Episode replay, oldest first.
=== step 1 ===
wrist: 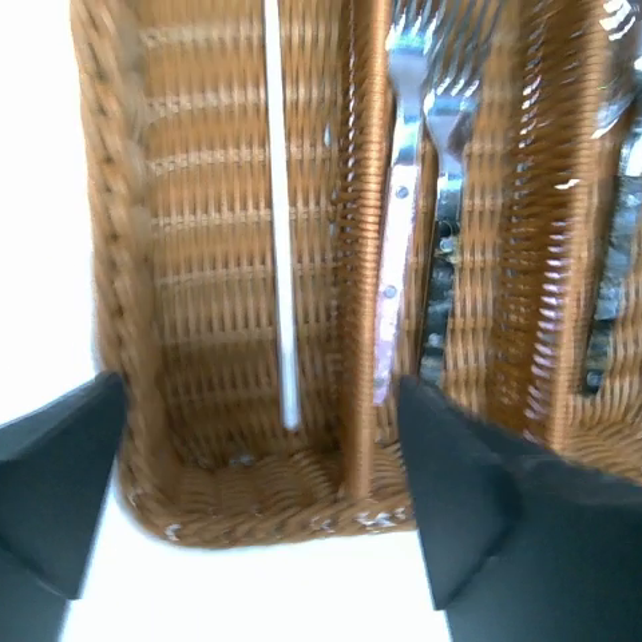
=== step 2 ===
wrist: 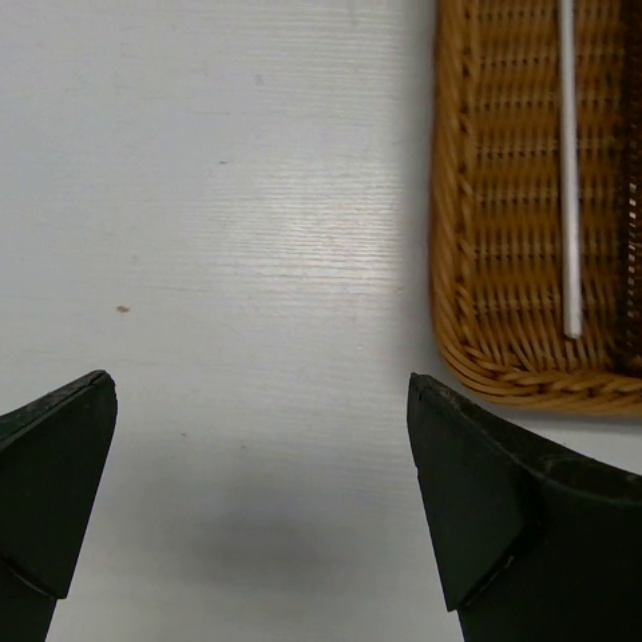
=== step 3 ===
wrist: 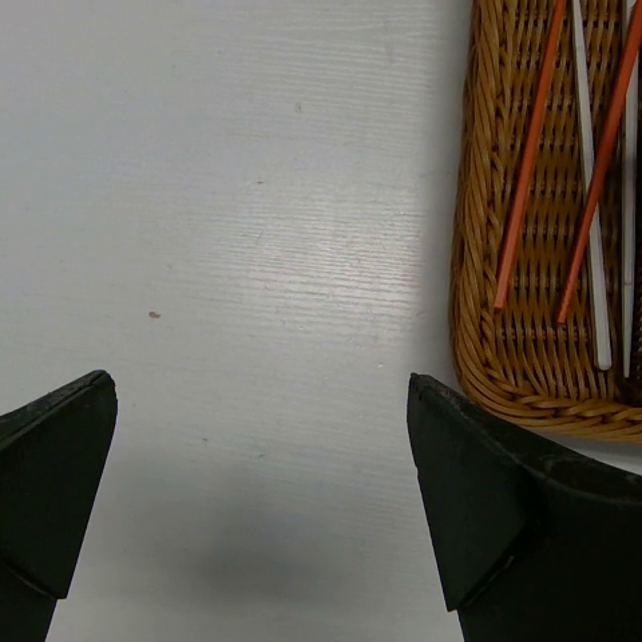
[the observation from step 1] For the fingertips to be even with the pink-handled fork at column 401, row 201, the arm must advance 11.5 cm.
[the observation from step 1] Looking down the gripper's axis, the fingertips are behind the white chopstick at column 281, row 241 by 10.4 cm.
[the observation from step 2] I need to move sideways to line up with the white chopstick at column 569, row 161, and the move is 15.6 cm to the right.
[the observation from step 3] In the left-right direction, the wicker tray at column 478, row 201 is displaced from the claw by 9.8 cm to the right.
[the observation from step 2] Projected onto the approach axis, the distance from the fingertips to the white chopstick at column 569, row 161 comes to 15.7 cm.
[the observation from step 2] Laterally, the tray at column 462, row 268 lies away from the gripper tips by 8.4 cm to the right.
